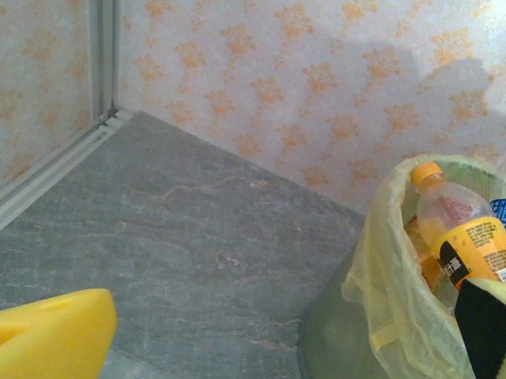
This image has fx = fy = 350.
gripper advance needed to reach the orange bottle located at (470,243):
16 centimeters
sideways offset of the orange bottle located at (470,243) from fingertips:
right 15 centimeters
